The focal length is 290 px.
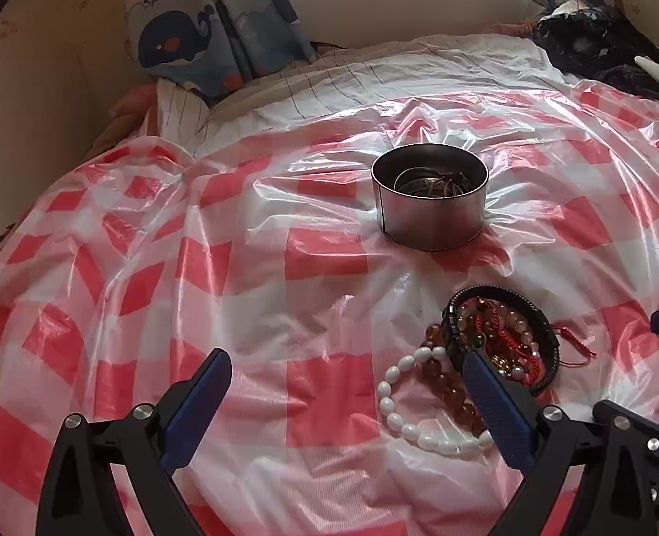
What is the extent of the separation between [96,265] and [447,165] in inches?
15.35

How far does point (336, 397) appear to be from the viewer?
14.7cm

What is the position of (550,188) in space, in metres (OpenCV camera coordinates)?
(0.207, -0.076, 0.207)

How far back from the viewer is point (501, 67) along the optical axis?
51.6cm

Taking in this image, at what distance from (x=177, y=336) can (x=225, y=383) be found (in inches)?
3.27

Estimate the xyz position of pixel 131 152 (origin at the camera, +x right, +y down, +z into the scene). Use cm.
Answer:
(-36.5, -20.9, 40.7)

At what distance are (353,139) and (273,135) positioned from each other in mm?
129

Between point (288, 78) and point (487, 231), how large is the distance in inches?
28.05

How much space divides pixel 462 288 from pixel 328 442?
0.125 m

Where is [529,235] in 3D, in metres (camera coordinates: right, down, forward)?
(0.156, -0.026, 0.186)

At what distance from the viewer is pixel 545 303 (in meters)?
0.149

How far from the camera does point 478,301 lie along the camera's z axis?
0.519 feet

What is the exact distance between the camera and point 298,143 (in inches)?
15.21

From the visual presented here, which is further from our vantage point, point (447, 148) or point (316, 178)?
point (316, 178)

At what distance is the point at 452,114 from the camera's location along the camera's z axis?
0.349m

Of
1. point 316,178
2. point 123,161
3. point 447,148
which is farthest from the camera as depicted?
point 123,161

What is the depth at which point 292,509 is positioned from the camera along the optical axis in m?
0.102

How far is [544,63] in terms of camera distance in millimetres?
518

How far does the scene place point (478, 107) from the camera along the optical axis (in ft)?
1.165

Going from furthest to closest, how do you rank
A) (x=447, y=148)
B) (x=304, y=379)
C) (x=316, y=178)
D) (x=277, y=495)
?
(x=316, y=178) → (x=447, y=148) → (x=304, y=379) → (x=277, y=495)

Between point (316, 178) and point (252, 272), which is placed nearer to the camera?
point (252, 272)

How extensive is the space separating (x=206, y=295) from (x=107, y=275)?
7.38 inches

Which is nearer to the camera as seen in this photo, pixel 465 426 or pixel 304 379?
pixel 465 426
